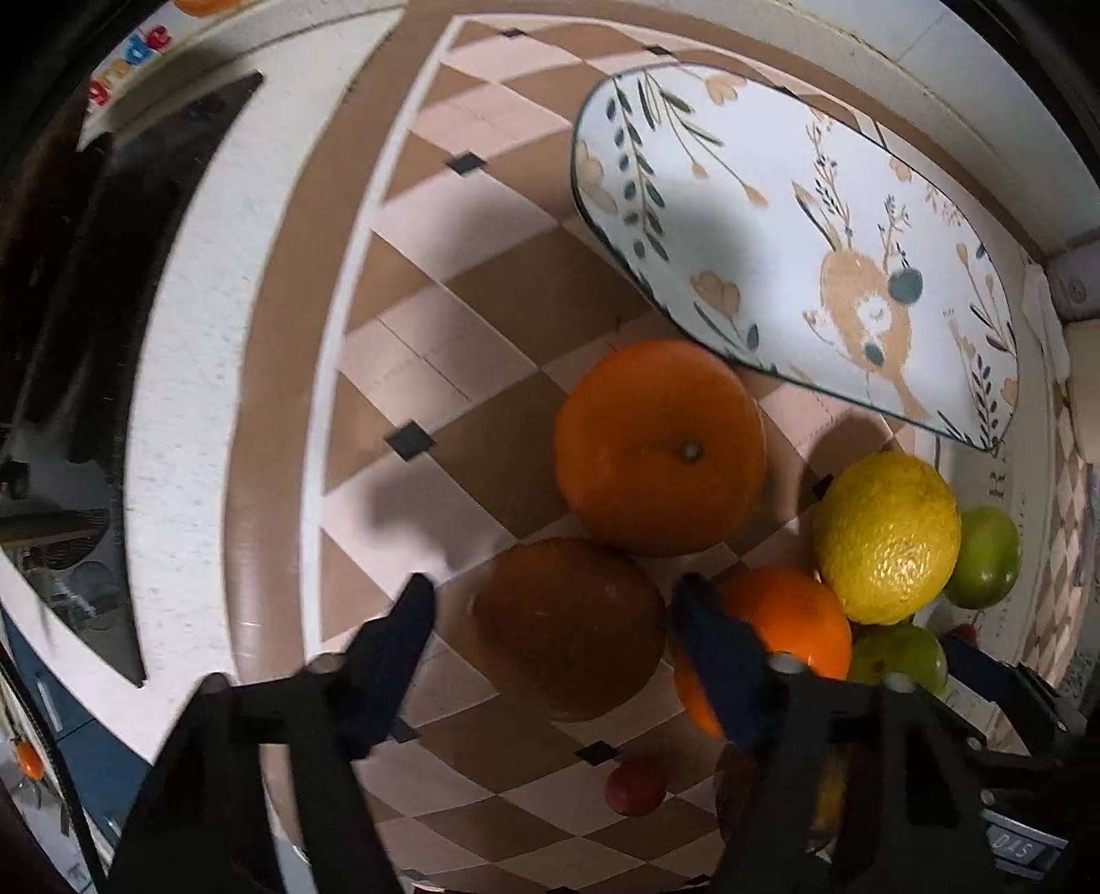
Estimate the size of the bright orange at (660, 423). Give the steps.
Real size ≈ 5.7 cm
Opposite edges: (660, 340), (660, 555)
Apparent size = 555 − 340 = 215 px
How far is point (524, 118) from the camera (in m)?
0.14
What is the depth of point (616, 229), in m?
0.12
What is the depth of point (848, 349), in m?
0.14
